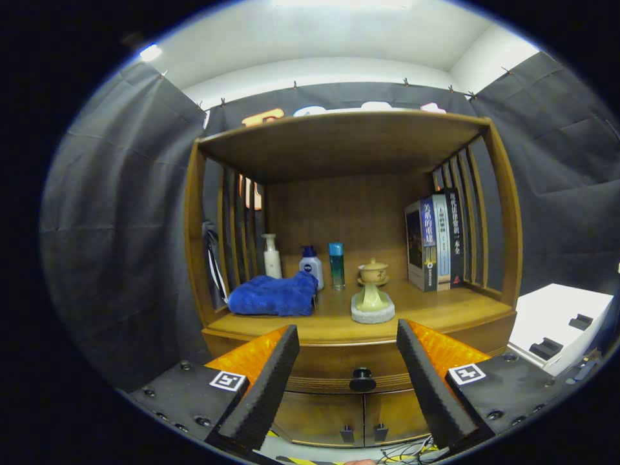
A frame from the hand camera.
Query: Along the viewing direction, how far away is the drawer knob located at (362, 379)?
Result: around 0.241 m
Query: Out of pixel (246, 296) and pixel (288, 168), which one is the farther away?
Result: pixel (288, 168)
Query: What's the z-distance of pixel (454, 309) from the camera?
Result: around 0.296 m
Query: Pixel (181, 152) vs pixel (394, 149): how much deeper into the scene is the first?
Result: around 0.629 m
Query: For this image, is pixel (368, 236) less than 2 m away from the camera? Answer yes or no.
Result: yes
